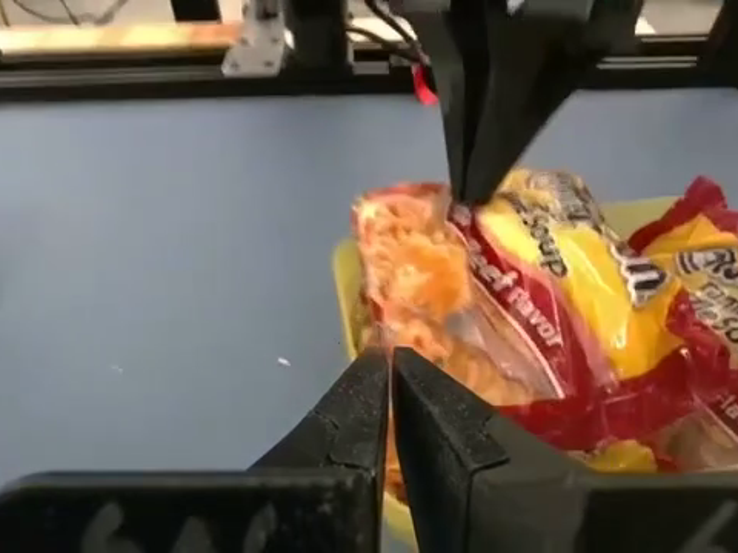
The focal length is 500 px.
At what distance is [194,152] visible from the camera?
1.258 ft

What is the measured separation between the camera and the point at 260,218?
1.088 ft

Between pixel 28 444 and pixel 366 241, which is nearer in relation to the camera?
pixel 366 241

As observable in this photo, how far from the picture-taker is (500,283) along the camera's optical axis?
0.561ft

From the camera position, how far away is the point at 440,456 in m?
0.070

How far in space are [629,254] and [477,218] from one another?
5.4 cm

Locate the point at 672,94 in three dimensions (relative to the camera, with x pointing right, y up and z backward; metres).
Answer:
(0.262, 0.158, -0.443)

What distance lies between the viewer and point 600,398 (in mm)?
149

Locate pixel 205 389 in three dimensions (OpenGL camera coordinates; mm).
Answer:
(-82, -56, -244)

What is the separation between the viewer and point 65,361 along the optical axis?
25.3 centimetres

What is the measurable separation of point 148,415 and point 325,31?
1.121 feet

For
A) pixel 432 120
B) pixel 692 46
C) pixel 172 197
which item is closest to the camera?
pixel 172 197

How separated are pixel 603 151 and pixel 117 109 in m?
0.406

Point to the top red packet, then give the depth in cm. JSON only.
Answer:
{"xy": [525, 292], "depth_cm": 16.7}

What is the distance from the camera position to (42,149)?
0.387 m

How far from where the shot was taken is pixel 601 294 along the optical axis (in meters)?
0.167

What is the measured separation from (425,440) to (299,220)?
268 millimetres

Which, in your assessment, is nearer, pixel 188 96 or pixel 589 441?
pixel 589 441
